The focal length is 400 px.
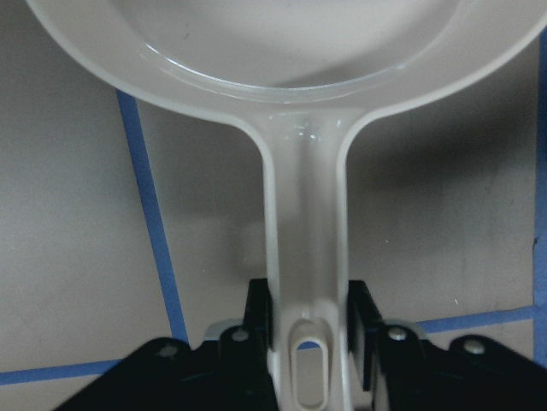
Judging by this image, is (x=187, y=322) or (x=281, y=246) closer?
(x=281, y=246)

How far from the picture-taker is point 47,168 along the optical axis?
23.5 cm

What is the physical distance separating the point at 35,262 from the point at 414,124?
24.6 centimetres

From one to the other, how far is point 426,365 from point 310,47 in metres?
0.155

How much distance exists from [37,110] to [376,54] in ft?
0.621

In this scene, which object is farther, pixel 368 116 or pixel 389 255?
pixel 389 255

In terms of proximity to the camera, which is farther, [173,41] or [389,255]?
[389,255]

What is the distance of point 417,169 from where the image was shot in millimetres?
238

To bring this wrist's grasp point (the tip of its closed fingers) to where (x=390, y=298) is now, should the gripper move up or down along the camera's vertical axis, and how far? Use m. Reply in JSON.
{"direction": "down", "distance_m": 0.022}

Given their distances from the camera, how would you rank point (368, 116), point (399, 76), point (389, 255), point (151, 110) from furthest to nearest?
point (389, 255) → point (151, 110) → point (399, 76) → point (368, 116)

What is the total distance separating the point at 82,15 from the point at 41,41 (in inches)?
3.05

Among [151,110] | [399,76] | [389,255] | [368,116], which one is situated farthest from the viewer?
[389,255]

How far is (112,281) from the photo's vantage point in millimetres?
253

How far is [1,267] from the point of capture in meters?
0.250

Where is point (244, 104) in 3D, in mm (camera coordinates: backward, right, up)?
(-170, -15, 42)

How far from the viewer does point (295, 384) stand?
0.511 ft

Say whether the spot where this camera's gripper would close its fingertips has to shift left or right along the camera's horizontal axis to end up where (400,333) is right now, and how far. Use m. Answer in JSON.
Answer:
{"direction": "right", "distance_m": 0.022}

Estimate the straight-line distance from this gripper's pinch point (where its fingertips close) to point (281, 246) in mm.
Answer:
25

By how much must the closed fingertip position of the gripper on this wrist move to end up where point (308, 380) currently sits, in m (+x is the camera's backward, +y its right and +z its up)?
(-0.029, 0.002, -0.044)

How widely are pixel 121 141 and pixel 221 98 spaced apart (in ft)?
0.286

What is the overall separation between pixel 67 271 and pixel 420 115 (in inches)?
9.28

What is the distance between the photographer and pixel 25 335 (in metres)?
0.262

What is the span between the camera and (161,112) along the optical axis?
0.228 m

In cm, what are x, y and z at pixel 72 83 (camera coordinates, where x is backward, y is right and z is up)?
(-22.3, -11.7, 6.8)

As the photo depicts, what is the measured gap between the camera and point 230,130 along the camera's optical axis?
23.1cm

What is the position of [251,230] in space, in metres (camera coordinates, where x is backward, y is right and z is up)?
(-0.246, -0.018, -0.016)

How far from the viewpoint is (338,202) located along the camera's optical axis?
15.5cm
